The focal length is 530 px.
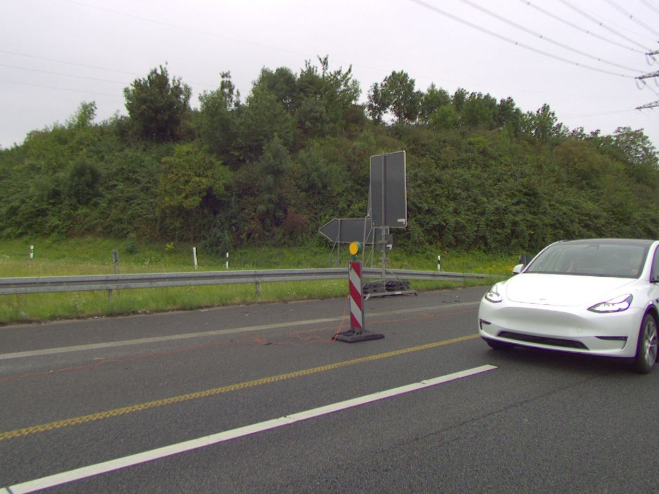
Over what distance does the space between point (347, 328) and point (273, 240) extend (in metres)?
25.3

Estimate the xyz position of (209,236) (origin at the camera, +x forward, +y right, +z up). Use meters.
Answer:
(33.48, -7.76, 0.63)

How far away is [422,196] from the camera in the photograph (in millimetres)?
37847

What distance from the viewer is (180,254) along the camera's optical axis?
32.5 meters

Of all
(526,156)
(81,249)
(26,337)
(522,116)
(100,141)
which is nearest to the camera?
(26,337)

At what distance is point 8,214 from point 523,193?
38.8m

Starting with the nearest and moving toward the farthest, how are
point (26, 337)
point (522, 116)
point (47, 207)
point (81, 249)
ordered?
point (26, 337), point (81, 249), point (47, 207), point (522, 116)

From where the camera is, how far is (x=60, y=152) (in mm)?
41895

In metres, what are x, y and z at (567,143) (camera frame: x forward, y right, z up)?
(59.07, 24.50, 10.37)

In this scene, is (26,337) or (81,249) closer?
(26,337)

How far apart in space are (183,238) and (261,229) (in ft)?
16.9

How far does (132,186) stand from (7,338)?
32558mm

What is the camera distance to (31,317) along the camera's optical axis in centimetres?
906

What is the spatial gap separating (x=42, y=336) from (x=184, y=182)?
2667cm

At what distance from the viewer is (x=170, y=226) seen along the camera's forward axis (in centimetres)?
3343

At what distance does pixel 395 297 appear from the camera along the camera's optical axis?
47.6 feet

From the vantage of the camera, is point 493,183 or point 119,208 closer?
point 119,208

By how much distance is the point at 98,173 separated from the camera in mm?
35637

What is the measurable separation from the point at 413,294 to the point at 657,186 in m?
70.5

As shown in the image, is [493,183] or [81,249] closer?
[81,249]

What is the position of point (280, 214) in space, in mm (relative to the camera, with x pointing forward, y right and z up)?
(34408, -3264, 2039)

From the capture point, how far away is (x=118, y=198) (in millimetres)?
35794

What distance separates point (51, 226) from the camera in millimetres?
33963
